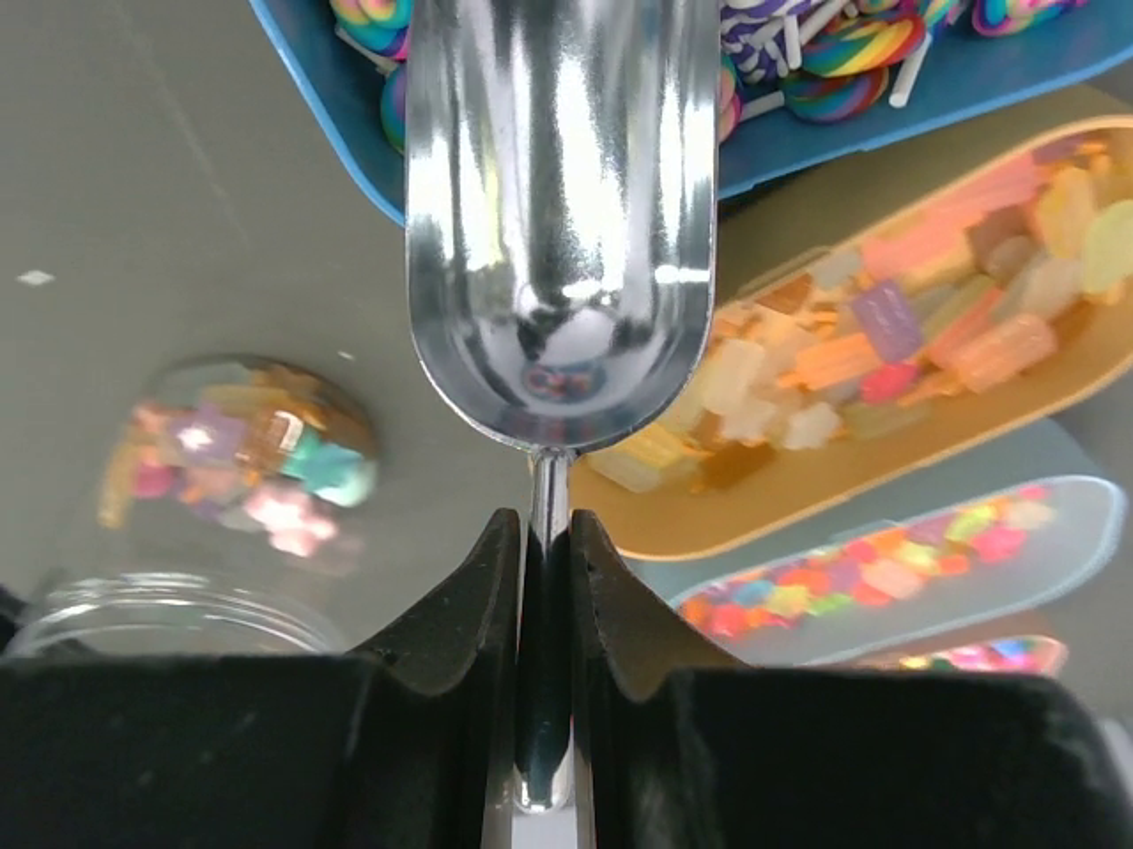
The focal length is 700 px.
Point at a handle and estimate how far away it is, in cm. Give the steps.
Pixel: (544, 777)
Edges: (543, 812), (545, 453)
Span in the image = √((545 − 543)² + (812 − 453)²) = 359 px
Physical span ≈ 5.9 cm
Distance = focal length × physical span ÷ span in the image = 700 × 5.9 ÷ 359 = 11.5 cm
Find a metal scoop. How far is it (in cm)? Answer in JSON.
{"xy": [560, 115], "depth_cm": 11.0}
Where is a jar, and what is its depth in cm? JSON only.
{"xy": [215, 538], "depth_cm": 28.5}
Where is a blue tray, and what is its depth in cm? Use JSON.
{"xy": [974, 75], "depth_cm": 15.1}
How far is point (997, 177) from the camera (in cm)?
18.4
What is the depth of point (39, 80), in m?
0.17
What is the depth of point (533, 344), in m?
0.12
